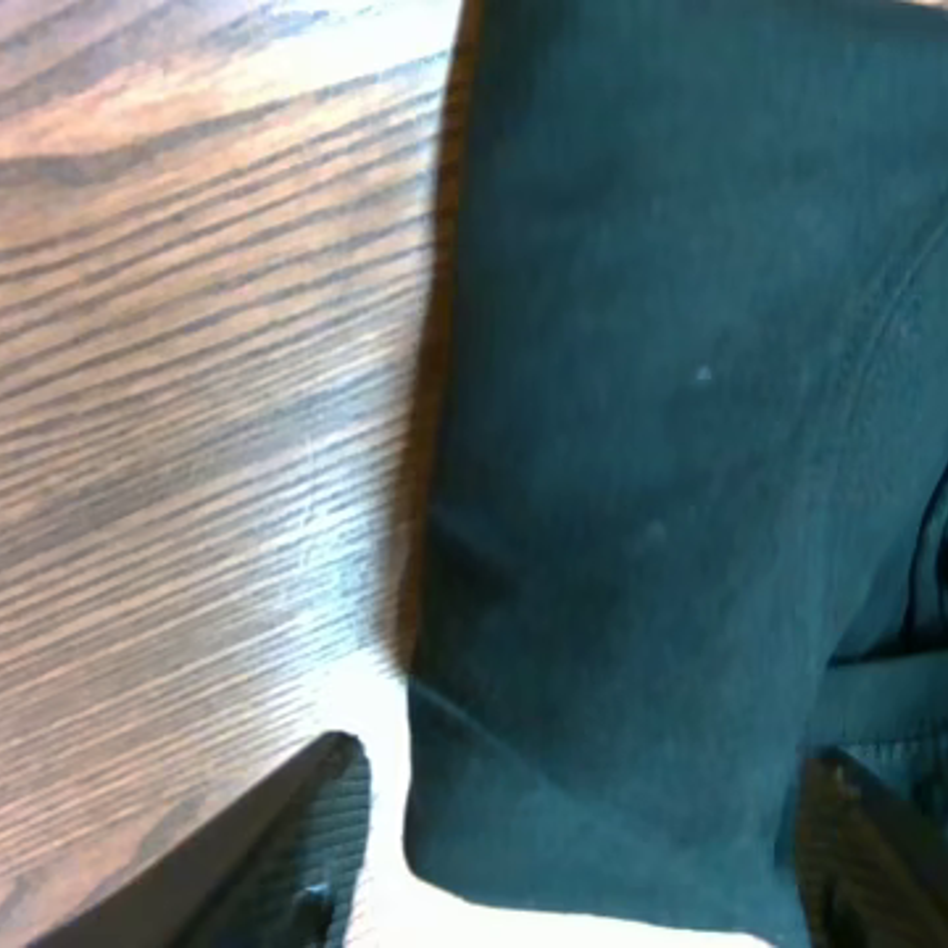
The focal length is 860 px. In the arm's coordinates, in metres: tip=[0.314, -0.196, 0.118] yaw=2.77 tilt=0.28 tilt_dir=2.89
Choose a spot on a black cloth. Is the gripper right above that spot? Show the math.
Black cloth: pixel (815, 198)
Where the gripper would land: (452, 432)
Error right in the image ≈ 0.078 m
Error up in the image ≈ 0.050 m
Image right, in the arm's axes = (cos(yaw), sin(yaw)) = (cos(2.77), sin(2.77)) = (-0.932, 0.363)
Image up, in the arm's axes = (-sin(yaw), cos(yaw)) = (-0.363, -0.932)
Move = error right * image right + error up * image up = 0.078 * (-0.932, 0.363) + 0.050 * (-0.363, -0.932) = (-0.091, -0.018) m
Target = tip + move = (0.314, -0.196) + (-0.091, -0.018) = (0.223, -0.214) m
Length of the move = sqrt((-0.091)^2 + (-0.018)^2) = 0.093 m
Lined up (within 0.02 m)? 0.093 >= 0.02, so no
